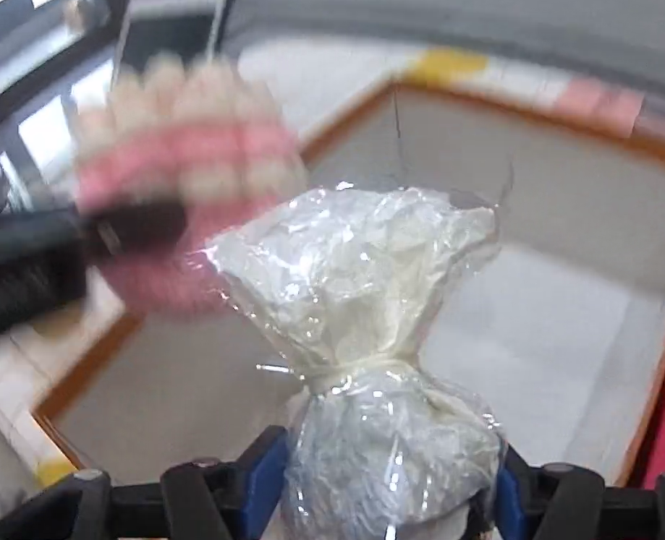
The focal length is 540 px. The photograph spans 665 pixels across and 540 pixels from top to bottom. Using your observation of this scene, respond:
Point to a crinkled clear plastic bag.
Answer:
[364,275]

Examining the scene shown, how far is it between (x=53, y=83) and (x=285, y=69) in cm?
221.0

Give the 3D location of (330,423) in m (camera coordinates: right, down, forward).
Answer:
(-0.001, 0.032, 0.110)

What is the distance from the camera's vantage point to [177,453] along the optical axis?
0.258 meters

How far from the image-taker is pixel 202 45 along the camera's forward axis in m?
0.431

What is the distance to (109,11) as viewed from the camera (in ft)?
7.516

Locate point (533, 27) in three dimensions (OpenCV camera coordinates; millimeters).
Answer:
(627, -801, 1537)

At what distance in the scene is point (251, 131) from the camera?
0.178 metres

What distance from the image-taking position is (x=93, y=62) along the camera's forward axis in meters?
2.286

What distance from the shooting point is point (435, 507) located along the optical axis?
0.326 ft

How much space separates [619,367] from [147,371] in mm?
268

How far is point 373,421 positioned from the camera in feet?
0.352

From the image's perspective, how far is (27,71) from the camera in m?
2.158

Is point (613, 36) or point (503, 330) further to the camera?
point (613, 36)

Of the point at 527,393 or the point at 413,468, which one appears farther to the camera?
the point at 527,393

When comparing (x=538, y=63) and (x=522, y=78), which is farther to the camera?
(x=538, y=63)

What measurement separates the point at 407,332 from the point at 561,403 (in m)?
0.199

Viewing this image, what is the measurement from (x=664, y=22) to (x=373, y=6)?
104.5 centimetres
